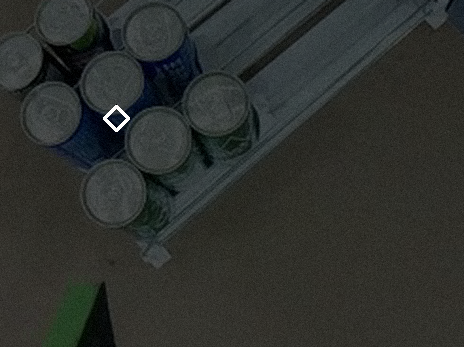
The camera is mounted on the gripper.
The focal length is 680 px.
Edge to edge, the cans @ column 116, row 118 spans 49 mm.
